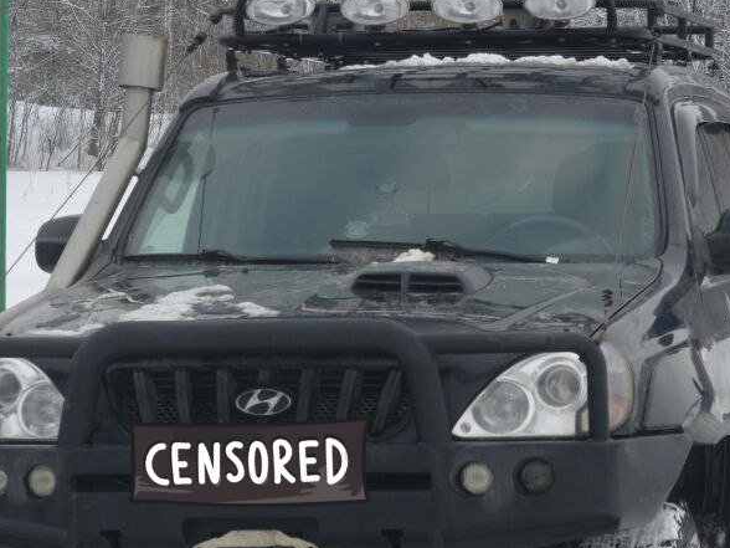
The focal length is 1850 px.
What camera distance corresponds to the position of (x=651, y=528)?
4.32 m

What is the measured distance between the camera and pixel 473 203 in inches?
206

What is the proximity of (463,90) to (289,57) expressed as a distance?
40.1 inches

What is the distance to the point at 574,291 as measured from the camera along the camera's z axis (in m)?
4.57

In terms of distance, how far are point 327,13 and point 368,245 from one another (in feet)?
4.08

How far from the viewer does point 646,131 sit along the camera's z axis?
536cm

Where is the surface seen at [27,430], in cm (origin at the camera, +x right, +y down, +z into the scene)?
(-76, 35, 432)

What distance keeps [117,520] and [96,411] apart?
0.79 ft

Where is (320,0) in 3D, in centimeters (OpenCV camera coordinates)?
(-15, -92, 624)

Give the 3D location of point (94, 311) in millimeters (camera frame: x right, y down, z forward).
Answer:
(-654, 88, 4596)

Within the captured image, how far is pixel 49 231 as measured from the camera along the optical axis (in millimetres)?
5750

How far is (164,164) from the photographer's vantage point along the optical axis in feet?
18.9

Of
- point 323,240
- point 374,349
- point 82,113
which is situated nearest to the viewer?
point 374,349

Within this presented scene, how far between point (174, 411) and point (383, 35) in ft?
7.03

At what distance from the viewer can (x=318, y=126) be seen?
218 inches

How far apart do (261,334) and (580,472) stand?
752mm

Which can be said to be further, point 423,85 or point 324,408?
point 423,85

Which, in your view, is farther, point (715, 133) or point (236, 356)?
point (715, 133)

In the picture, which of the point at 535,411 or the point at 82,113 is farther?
the point at 82,113

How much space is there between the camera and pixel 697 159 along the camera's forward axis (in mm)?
5612

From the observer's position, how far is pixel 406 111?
548cm

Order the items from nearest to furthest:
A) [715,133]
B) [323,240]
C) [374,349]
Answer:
[374,349], [323,240], [715,133]

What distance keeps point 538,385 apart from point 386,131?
1563mm
